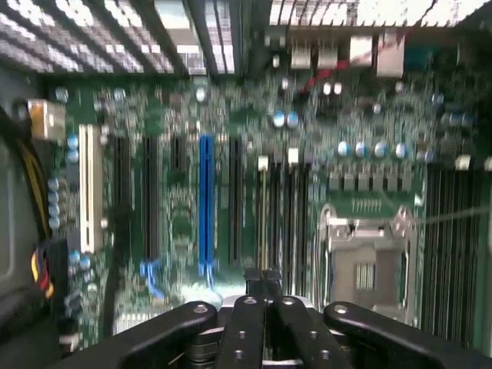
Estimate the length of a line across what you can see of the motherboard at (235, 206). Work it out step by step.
True span ≈ 27.2 cm
Opposite edges: (49, 213), (424, 200)
Apparent span = √((424 − 49)² + (213 − 200)²) = 375 px
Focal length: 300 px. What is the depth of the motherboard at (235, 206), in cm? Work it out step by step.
Depth = focal length × true span ÷ apparent span = 300 × 27.2 ÷ 375 = 21.8 cm
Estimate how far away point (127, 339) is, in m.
0.082
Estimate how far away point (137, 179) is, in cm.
22.1
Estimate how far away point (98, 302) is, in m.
0.226
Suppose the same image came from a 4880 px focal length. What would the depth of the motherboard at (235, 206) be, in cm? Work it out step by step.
Depth = focal length × true span ÷ apparent span = 4880 × 27.2 ÷ 375 = 354.0 cm
